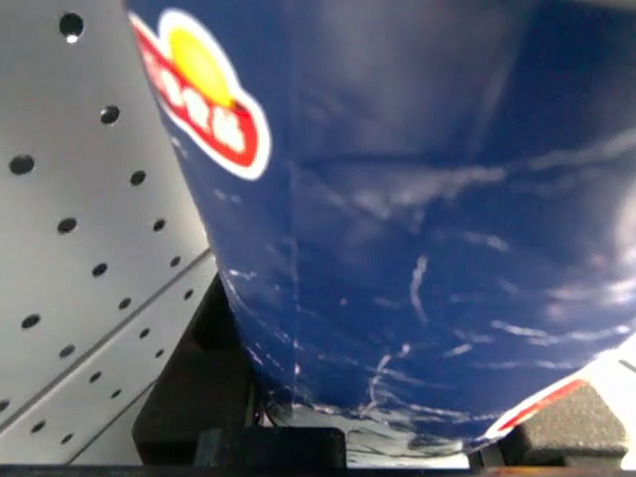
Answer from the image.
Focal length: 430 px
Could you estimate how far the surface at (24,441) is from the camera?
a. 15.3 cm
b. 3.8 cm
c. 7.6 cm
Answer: a.
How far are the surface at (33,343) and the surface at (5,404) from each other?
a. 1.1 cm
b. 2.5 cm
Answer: b.
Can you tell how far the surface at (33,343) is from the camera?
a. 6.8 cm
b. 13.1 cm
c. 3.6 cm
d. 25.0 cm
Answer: b.
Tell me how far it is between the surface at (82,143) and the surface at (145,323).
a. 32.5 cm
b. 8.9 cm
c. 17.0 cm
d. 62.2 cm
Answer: b.
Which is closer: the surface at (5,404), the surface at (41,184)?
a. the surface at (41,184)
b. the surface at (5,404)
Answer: a.
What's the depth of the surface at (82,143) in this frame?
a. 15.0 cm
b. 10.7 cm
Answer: b.
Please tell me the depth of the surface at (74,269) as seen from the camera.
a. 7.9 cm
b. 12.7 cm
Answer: b.
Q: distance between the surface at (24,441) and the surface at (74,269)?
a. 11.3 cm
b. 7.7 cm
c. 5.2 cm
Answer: b.
